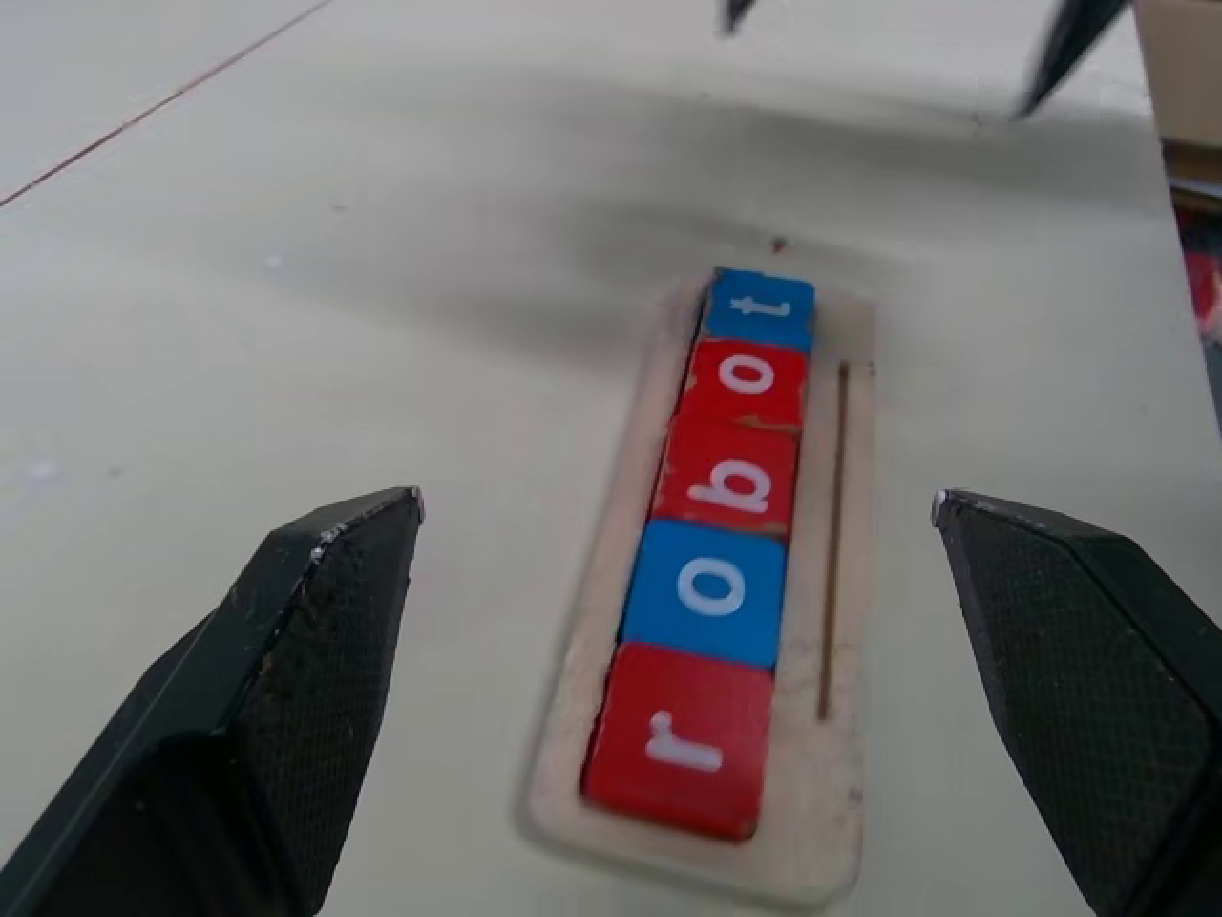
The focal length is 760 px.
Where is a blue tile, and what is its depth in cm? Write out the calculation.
Location: (707, 593)
Edges: (634, 578), (782, 605)
Span in the image = √((782 − 634)² + (605 − 578)²) = 150 px
Physical span ≈ 3.1 cm
Distance = focal length × physical span / span in the image = 760 × 3.1 / 150 = 15.7 cm
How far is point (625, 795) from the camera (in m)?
0.130
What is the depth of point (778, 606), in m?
0.153
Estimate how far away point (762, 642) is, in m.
0.148
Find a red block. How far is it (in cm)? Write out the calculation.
Location: (680, 740)
Edges: (600, 723), (764, 758)
Span in the image = √((764 − 600)² + (758 − 723)²) = 168 px
Physical span ≈ 3.0 cm
Distance = focal length × physical span / span in the image = 760 × 3.0 / 168 = 13.6 cm
